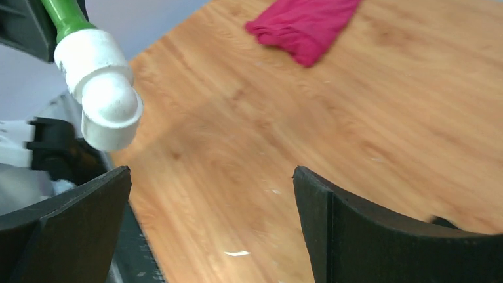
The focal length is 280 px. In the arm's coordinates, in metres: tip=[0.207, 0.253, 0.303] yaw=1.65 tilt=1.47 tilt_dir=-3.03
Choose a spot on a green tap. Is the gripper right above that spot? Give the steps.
Green tap: pixel (67, 23)
Where the gripper would land: (279, 267)
Gap right in the image ≈ -0.072 m
Gap up in the image ≈ 0.079 m
Image right, in the arm's axes = (cos(yaw), sin(yaw)) = (cos(1.65), sin(1.65)) = (-0.079, 0.997)
Image up, in the arm's axes = (-sin(yaw), cos(yaw)) = (-0.997, -0.079)
Move = gap right · image right + gap up · image up = -0.072 · (-0.079, 0.997) + 0.079 · (-0.997, -0.079) = (-0.073, -0.078) m
Goal = tip + move = (0.207, 0.253) + (-0.073, -0.078) = (0.134, 0.175) m
Distance to move = √((-0.073)² + (-0.078)²) = 0.107 m
Lined up (within 0.02 m)? 0.107 ≥ 0.02, so no
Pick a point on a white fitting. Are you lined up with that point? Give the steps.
White fitting: pixel (92, 63)
Where the gripper would land: (279, 267)
Gap right in the image ≈ -0.052 m
Gap up in the image ≈ 0.048 m
Image right, in the arm's axes = (cos(yaw), sin(yaw)) = (cos(1.65), sin(1.65)) = (-0.079, 0.997)
Image up, in the arm's axes = (-sin(yaw), cos(yaw)) = (-0.997, -0.079)
Move = gap right · image right + gap up · image up = -0.052 · (-0.079, 0.997) + 0.048 · (-0.997, -0.079) = (-0.044, -0.056) m
Goal = tip + move = (0.207, 0.253) + (-0.044, -0.056) = (0.163, 0.197) m
Distance to move = √((-0.044)² + (-0.056)²) = 0.071 m
Lined up (within 0.02 m)? 0.071 ≥ 0.02, so no
